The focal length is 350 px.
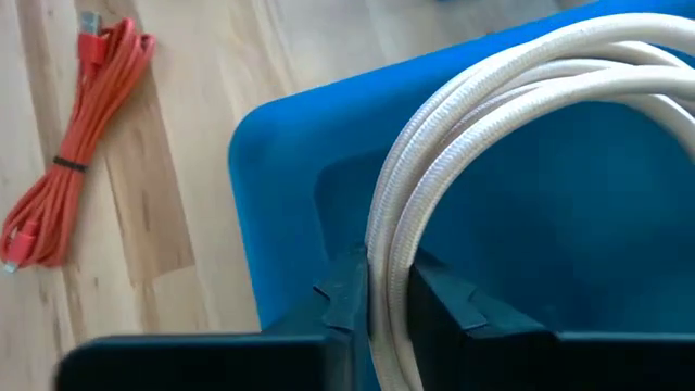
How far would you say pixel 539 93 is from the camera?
82 millimetres

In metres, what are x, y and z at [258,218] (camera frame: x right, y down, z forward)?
(-0.035, 0.009, 0.127)

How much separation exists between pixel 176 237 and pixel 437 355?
0.174 meters

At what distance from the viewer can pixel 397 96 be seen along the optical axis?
13.1cm

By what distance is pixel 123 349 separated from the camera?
0.112ft

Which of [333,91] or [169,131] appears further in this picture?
[169,131]

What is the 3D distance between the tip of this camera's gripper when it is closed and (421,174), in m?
0.032

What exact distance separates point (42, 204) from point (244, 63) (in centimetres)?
14.3

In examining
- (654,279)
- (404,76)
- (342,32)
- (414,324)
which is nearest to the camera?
(414,324)

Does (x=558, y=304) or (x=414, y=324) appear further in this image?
(x=558, y=304)

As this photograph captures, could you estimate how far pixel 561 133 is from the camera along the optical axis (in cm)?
15.5

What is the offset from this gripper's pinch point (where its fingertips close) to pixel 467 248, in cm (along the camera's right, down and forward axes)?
(4.2, 0.7, 5.6)

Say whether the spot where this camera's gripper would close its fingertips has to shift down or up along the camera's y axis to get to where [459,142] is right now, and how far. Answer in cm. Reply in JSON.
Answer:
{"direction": "up", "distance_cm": 3.1}

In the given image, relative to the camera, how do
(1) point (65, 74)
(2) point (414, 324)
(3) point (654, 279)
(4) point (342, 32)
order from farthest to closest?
(1) point (65, 74)
(4) point (342, 32)
(3) point (654, 279)
(2) point (414, 324)

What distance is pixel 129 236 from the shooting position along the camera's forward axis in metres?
0.205

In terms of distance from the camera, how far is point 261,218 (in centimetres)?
12.8

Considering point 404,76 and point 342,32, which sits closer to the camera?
point 404,76

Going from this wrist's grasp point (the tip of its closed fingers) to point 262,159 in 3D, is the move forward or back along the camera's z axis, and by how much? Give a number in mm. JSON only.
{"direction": "forward", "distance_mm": 23}

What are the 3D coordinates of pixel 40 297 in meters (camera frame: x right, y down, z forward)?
(-0.190, 0.062, 0.212)

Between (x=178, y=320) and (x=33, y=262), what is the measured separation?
0.092 m

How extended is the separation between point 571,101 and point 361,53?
131 mm

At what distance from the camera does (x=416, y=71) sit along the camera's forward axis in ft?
0.414

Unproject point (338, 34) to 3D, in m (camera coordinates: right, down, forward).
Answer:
(-0.009, -0.089, 0.196)

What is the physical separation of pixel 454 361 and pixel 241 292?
149mm

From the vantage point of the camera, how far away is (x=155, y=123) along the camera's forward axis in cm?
21.1

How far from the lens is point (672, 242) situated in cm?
14.7

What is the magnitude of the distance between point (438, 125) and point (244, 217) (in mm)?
76
